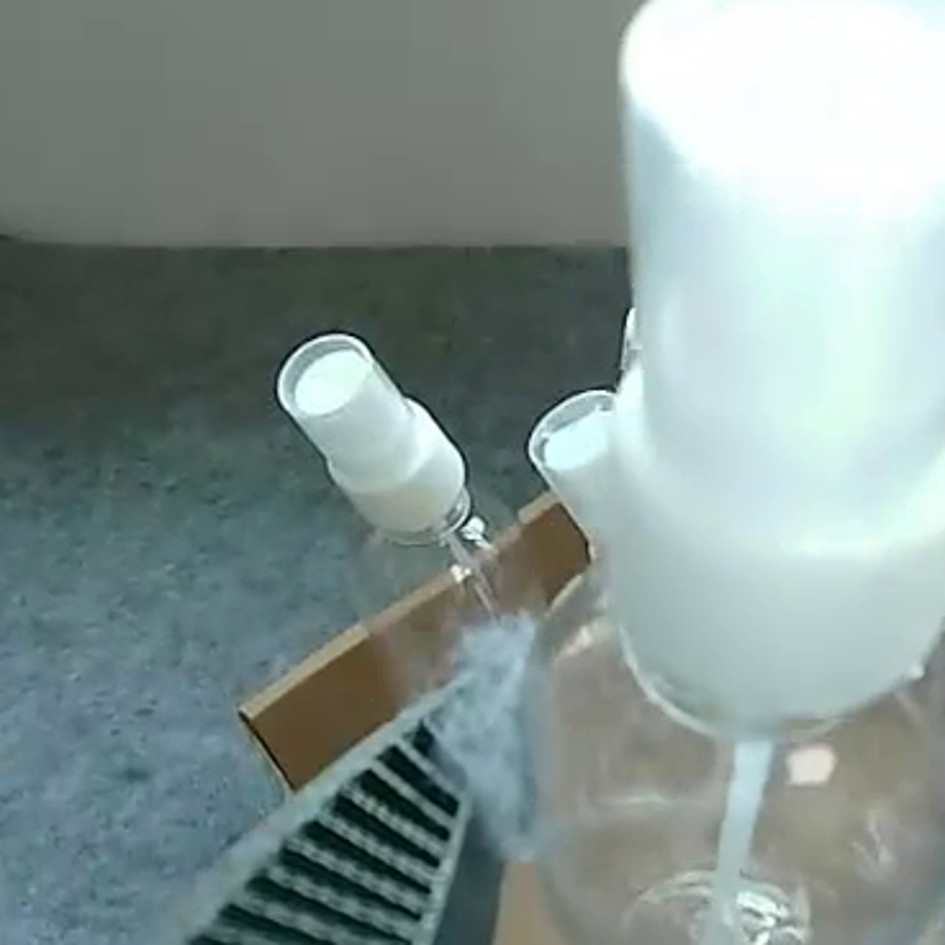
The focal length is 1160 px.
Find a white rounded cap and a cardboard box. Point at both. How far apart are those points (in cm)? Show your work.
White rounded cap: at (396, 466), depth ≈ 21.7 cm
Cardboard box: at (299, 730), depth ≈ 29.3 cm
Offset across the image ≈ 7.6 cm
Depth offset = 29.3 - 21.7 = 7.6 cm
Distance = sqrt(offset across the image^2 + depth offset^2) = sqrt(7.6^2 + 7.6^2) = 10.7 cm
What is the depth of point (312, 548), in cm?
37.8
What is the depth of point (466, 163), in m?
0.45
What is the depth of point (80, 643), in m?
0.36
